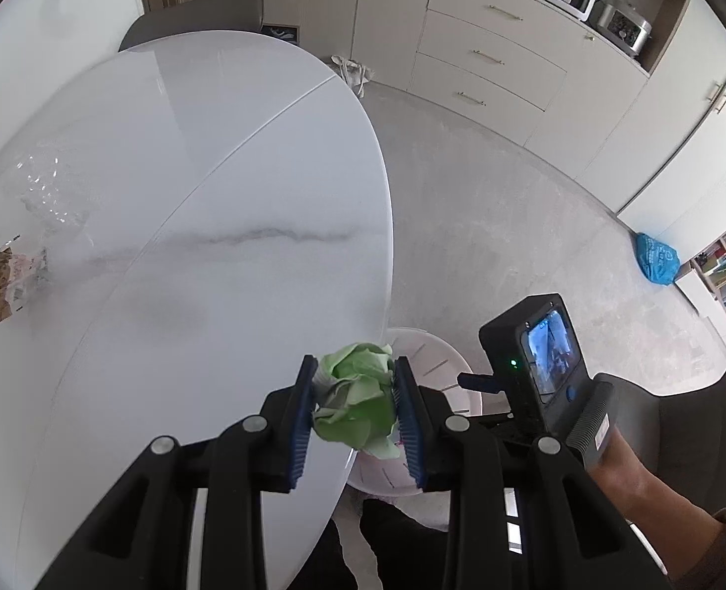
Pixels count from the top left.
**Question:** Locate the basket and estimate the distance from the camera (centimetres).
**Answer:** (433, 364), 50.3 cm

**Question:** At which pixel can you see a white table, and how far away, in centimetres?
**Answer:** (210, 250), 22.9 cm

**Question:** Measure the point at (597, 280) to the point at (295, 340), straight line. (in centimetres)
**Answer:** 165.4

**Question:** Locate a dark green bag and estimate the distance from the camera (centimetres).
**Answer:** Not visible

